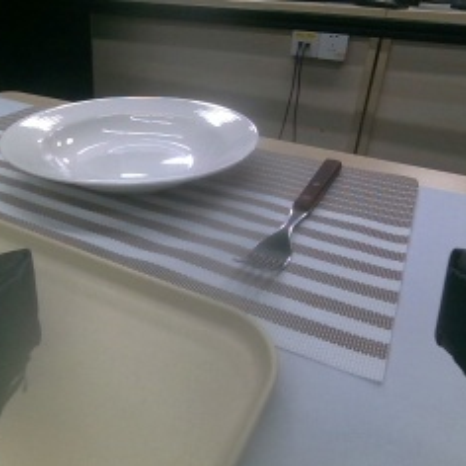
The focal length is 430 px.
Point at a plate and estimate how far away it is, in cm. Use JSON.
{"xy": [121, 143], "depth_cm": 40.7}
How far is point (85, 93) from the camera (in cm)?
136.6
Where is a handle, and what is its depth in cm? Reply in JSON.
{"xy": [320, 182], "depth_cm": 33.8}
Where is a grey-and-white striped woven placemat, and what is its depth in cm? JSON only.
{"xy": [174, 232], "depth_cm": 29.0}
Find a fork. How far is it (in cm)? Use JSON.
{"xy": [271, 255], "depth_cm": 26.7}
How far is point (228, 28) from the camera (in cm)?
141.1
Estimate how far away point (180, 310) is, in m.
0.217
